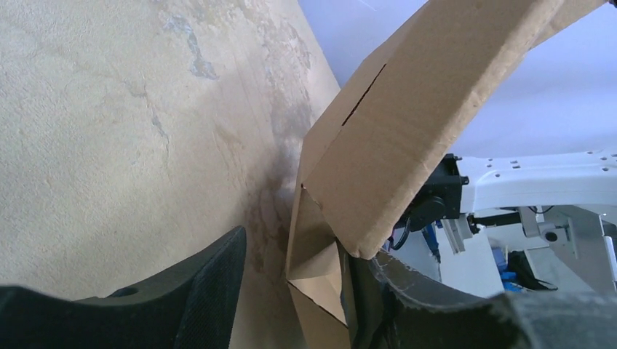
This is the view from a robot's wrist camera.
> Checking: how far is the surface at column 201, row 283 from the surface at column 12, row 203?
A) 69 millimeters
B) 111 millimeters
B
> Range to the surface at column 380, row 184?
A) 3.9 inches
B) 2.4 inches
A
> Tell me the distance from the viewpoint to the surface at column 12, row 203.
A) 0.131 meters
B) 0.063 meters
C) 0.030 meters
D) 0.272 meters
A
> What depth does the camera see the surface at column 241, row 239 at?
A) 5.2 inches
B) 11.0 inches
A
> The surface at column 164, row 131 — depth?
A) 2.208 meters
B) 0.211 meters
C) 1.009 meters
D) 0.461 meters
B
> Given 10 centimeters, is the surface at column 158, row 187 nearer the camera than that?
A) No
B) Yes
A
